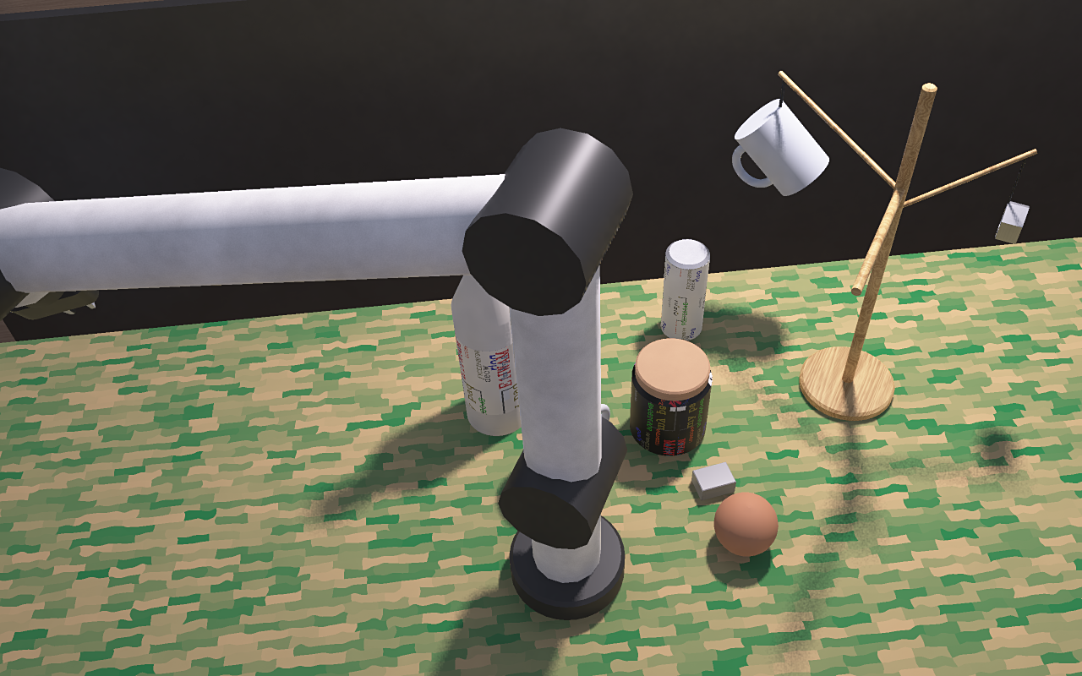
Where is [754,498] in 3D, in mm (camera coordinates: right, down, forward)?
(223, 167, 1050)

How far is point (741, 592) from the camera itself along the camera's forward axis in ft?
3.434

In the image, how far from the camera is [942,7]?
59.06 inches

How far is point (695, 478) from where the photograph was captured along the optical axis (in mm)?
1127

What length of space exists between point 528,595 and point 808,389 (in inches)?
17.00

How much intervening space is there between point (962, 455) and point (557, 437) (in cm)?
56.2

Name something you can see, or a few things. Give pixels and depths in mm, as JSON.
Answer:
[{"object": "mug", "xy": [778, 149], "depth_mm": 1114}, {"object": "ball", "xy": [745, 524], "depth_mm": 1032}]

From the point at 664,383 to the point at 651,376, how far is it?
1.7 cm

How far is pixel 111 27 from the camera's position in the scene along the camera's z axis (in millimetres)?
1394

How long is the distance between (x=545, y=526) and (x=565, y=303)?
301 mm

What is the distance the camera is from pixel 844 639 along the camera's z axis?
100.8 centimetres

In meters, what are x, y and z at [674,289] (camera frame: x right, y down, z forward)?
(0.163, -0.059, 1.224)

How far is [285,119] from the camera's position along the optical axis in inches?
60.18

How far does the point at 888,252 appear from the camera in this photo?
3.477ft

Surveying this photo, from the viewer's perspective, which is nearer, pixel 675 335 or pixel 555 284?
pixel 555 284

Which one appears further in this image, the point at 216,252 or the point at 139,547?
the point at 139,547

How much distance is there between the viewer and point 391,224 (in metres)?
0.706

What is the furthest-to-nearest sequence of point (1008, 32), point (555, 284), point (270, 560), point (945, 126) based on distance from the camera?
point (945, 126) > point (1008, 32) > point (270, 560) > point (555, 284)
